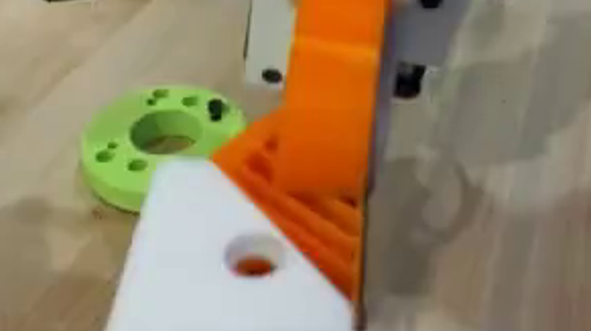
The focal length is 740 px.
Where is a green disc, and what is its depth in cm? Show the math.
Pixel: (169, 122)
Opposite edges: (90, 183), (209, 91)
Size in the image = sqrt((209 - 90)^2 + (183 - 91)^2) = 150 px
Actual size ≈ 8.5 cm
Depth = focal length * actual size / size in the image = 740 * 8.5 / 150 = 41.9 cm
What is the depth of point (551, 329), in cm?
33.2
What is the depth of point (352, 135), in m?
0.150
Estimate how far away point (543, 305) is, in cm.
34.3
